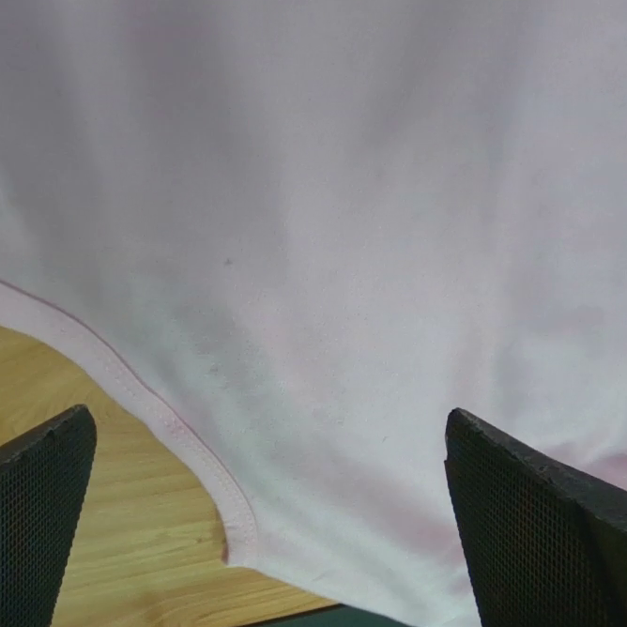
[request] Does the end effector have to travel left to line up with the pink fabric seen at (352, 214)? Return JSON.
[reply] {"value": false}
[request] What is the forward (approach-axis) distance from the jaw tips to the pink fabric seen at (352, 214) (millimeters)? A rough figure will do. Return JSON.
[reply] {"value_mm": 83}
